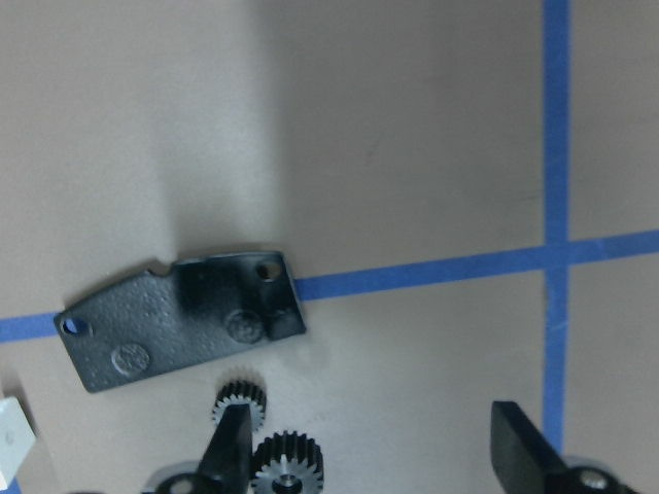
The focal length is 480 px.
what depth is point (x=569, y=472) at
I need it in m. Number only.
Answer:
0.108
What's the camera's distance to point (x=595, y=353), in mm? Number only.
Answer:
207
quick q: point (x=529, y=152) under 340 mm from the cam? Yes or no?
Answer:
yes
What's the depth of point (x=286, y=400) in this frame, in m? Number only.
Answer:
0.203
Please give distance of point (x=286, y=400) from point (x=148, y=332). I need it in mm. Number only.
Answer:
64
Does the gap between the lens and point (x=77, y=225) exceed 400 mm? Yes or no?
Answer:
no
